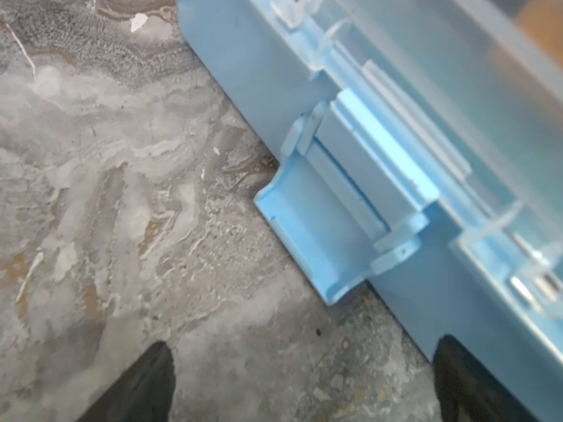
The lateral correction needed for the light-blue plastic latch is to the right.
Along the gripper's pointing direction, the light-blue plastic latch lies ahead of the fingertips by 1.7 centimetres.
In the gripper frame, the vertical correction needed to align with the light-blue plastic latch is 4.0 centimetres up.
